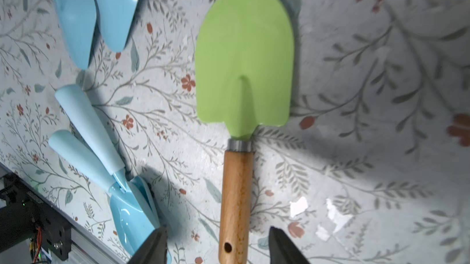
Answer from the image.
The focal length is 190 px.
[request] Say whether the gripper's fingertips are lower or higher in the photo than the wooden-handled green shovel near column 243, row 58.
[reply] Lower
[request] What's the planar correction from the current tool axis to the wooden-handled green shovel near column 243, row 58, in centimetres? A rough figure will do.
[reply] Right 2 centimeters; up 7 centimeters
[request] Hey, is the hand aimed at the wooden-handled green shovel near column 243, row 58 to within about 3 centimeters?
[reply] No
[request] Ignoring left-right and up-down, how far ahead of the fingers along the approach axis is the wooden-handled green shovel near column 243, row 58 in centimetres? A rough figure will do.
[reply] Approx. 9 centimeters
